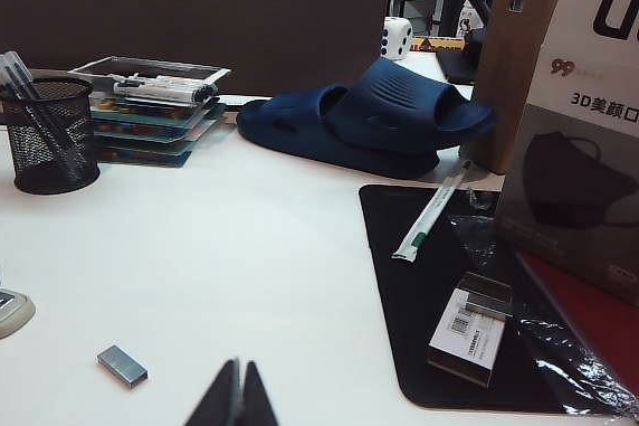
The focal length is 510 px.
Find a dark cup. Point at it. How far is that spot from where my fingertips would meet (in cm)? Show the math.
Where the fingertips would meet: at (240, 374), depth ≈ 9.6 cm
Dark cup: at (49, 126), depth ≈ 49.8 cm
Ahead = object depth - fingertip depth = 49.8 - 9.6 = 40.2 cm
Right of the fingertips ≈ -22.3 cm
Down from the fingertips ≈ -8.5 cm
Distance = sqrt(ahead^2 + right^2 + down^2) = sqrt(40.2^2 + (-22.3)^2 + (-8.5)^2) = 46.8 cm
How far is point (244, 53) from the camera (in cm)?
76.5
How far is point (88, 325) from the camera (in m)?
0.346
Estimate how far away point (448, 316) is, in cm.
34.4
